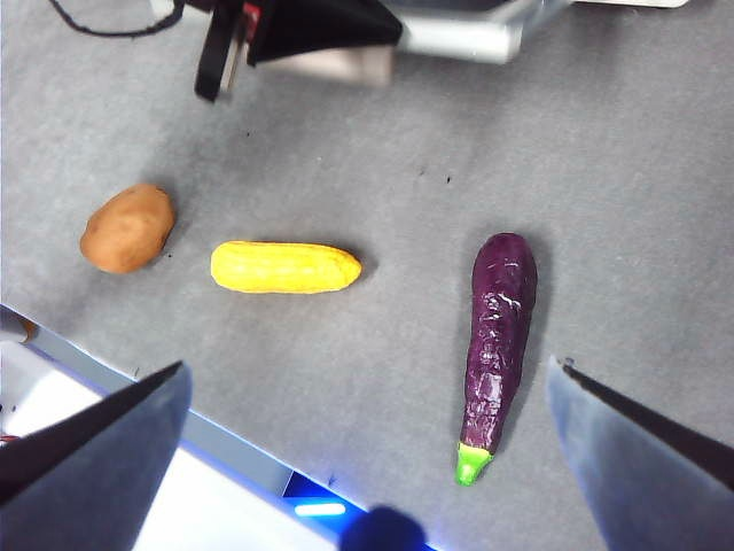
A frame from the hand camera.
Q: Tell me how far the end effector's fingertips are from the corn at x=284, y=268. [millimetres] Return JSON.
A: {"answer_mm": 279}
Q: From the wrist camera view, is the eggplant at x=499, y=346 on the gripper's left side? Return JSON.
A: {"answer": false}
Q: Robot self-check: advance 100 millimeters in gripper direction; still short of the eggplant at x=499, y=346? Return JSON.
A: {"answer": true}
